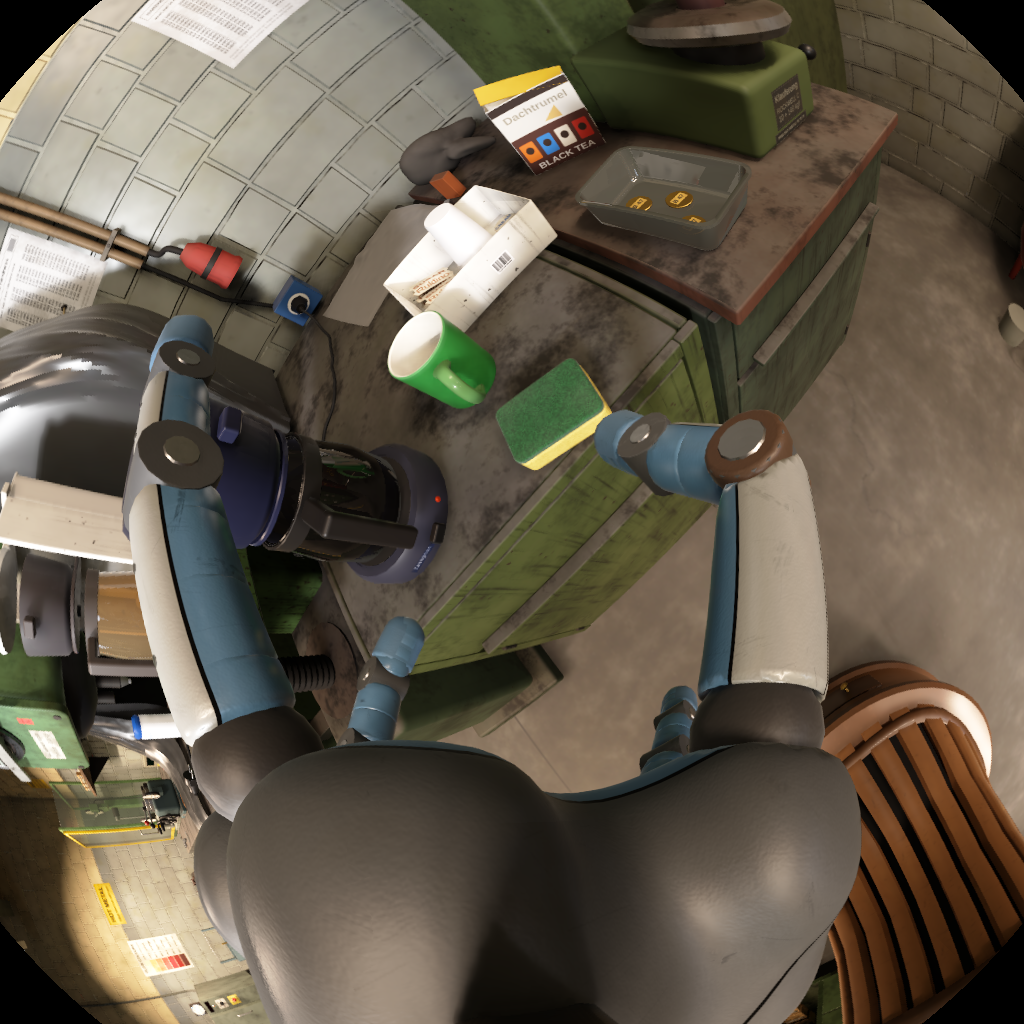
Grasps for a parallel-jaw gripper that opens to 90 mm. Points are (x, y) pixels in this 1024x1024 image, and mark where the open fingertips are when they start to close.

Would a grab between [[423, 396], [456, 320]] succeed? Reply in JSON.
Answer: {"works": true}

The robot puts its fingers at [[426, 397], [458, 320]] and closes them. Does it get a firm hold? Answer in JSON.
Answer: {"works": true}

